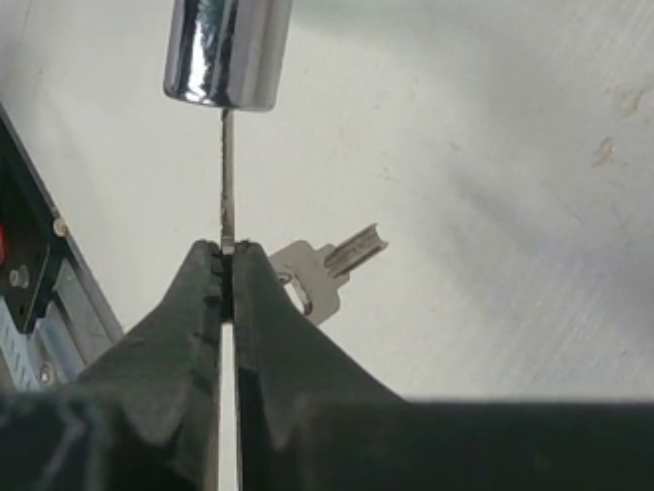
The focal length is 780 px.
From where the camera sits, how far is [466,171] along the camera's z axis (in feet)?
0.684

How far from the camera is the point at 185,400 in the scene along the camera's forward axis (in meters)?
0.075

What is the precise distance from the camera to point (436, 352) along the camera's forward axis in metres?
0.218

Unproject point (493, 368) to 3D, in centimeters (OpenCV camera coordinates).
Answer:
(4.1, 3.0, 20.5)

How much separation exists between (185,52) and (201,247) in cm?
3.5

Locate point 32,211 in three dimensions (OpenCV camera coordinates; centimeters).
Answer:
(-16.2, -1.8, 41.1)

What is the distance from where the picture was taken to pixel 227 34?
0.431 ft

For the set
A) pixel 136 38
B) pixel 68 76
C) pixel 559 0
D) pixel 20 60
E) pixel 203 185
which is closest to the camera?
pixel 559 0

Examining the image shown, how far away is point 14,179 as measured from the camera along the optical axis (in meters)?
0.428

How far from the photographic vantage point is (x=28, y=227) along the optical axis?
415 mm

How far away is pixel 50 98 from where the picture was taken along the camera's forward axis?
40.8 cm

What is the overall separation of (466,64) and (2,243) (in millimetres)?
328

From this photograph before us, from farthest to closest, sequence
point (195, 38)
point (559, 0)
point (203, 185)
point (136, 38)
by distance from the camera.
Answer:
point (136, 38) → point (203, 185) → point (559, 0) → point (195, 38)

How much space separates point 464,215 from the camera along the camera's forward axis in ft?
0.688

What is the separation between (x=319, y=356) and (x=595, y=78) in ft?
0.396

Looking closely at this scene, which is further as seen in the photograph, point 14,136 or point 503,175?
point 14,136

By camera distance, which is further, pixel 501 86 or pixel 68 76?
pixel 68 76

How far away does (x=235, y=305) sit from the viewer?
0.109m

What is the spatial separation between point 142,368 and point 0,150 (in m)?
0.405

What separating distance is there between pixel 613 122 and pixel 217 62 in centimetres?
9.5

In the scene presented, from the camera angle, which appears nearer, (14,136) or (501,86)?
(501,86)

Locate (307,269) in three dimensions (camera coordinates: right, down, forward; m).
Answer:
(-0.005, 0.005, 0.165)

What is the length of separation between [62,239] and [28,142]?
0.071 metres
